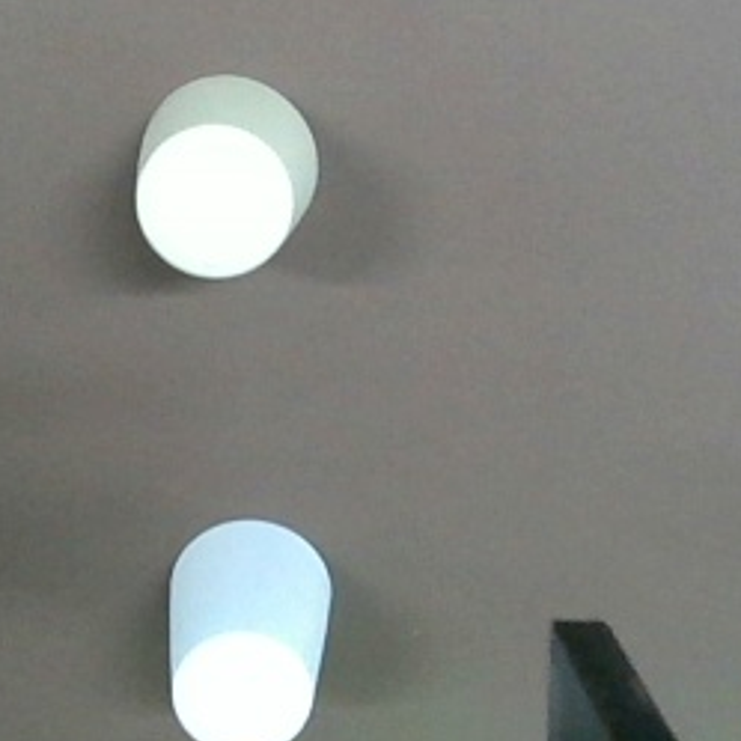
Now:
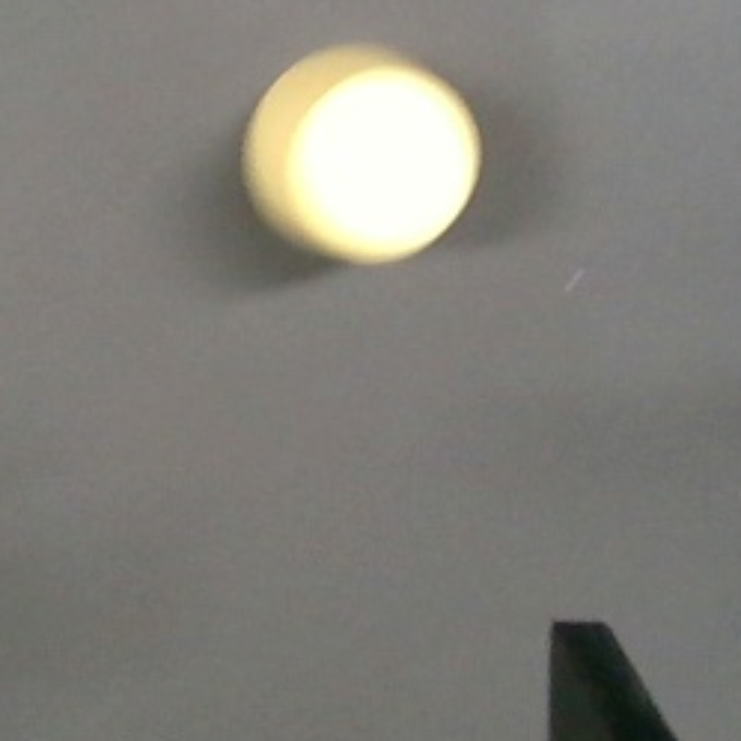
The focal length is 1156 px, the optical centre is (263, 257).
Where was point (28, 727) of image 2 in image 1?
out of view
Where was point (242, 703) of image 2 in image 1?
[53, 188]
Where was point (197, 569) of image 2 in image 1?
[23, 48]
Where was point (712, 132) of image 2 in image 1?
out of view
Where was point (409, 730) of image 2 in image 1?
hidden
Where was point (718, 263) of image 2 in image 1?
out of view
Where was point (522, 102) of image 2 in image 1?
out of view
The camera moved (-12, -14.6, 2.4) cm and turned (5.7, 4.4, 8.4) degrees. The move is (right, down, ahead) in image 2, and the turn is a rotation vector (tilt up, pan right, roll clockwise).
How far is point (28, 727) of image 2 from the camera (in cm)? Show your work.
In image 1: out of view, so can't triangulate
Estimated depth ≈ 45.9 cm
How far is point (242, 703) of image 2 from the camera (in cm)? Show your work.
In image 1: (53, 188)
Lens distortion: small
Without the rotation = (53, 188) rotated by (-5.7, -4.4, -8.4) degrees = (-40, 341)
Parallax in y = 341 - 703 = -362 px
Pixels from centre = 341 - 257 = 84 px
Depth = (focal length × move down - pixels from centre × move ahead) / parallax = (1156 × (-14.6) - 84 × 2.4) / (-362) = (-16877.6 - 201.6) / (-362) = -17079.2 / (-362) = 47.2 cm
